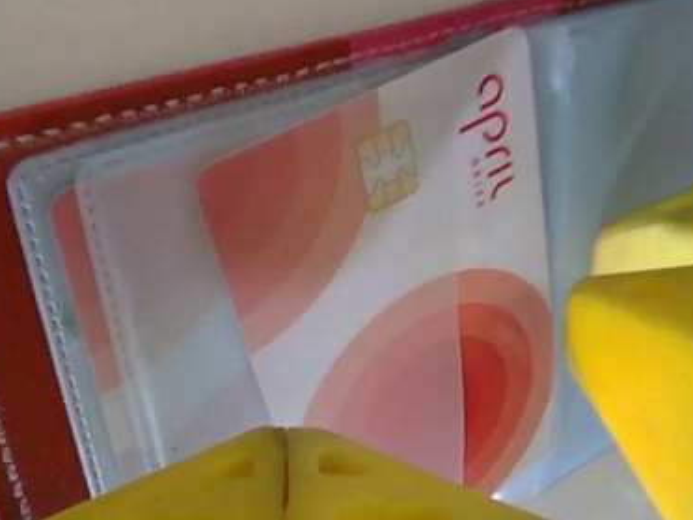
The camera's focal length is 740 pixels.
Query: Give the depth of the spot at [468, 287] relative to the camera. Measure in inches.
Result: 4.6
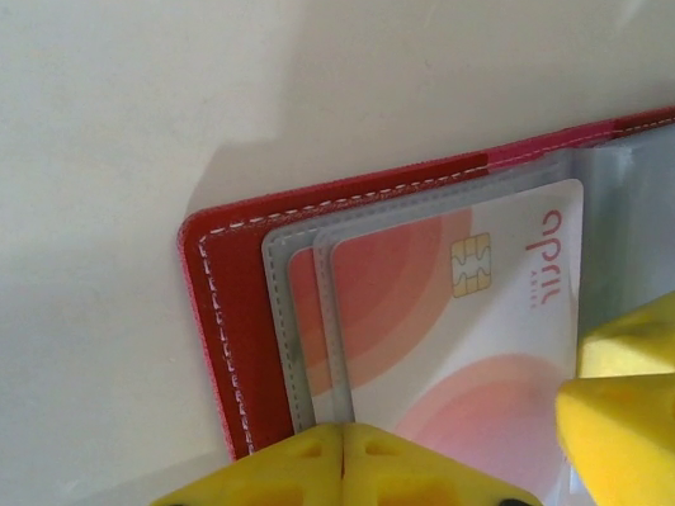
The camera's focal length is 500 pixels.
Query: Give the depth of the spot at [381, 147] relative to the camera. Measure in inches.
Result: 3.5
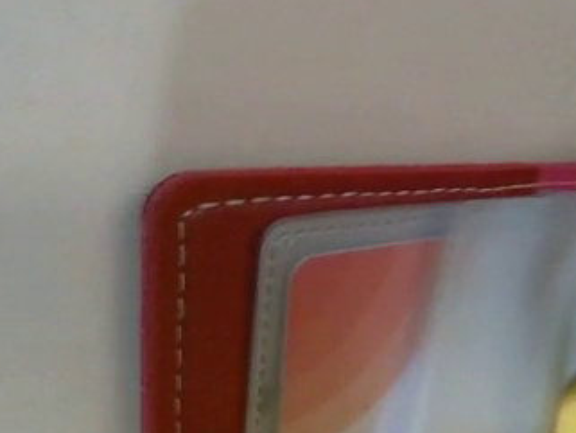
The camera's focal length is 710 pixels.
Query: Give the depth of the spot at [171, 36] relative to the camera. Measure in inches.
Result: 2.8
